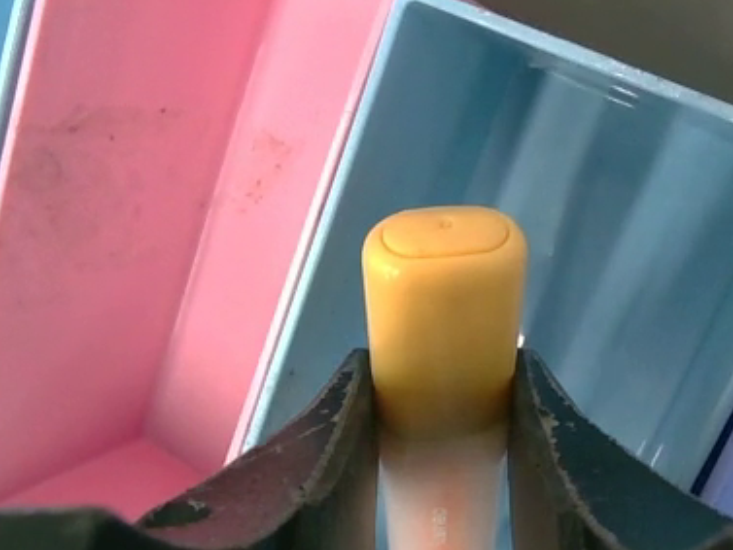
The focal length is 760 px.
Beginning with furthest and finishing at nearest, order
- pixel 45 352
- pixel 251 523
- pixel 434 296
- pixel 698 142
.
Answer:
pixel 45 352
pixel 698 142
pixel 434 296
pixel 251 523

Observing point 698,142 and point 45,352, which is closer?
point 698,142

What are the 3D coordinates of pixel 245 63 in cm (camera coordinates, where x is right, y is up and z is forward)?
(-3.2, 5.8, 21.3)

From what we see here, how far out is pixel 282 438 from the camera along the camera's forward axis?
3.97 inches

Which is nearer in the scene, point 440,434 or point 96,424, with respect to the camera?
point 440,434

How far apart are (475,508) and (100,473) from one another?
13.2cm

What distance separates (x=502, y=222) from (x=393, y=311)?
0.072 ft

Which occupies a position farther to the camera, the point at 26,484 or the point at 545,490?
the point at 26,484

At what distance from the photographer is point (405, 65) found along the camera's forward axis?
13.0 centimetres

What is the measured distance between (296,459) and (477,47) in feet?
0.32

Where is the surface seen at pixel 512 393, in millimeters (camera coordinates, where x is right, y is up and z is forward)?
(25, -20, 128)

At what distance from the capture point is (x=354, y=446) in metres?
0.10

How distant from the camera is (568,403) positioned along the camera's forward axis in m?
0.11

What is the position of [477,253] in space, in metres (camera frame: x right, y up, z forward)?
(0.017, 0.003, 0.112)

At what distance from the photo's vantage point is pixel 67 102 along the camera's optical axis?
0.17 m

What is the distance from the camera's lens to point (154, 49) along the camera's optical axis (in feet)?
0.60

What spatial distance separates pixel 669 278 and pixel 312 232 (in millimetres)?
89

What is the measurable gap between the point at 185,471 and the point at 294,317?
12.6 cm

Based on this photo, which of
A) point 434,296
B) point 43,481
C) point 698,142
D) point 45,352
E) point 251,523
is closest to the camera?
point 251,523

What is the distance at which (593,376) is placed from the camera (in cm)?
18.3

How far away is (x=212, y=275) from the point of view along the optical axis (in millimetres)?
233

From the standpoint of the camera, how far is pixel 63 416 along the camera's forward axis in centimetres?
21.9

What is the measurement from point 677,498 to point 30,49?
0.15 metres
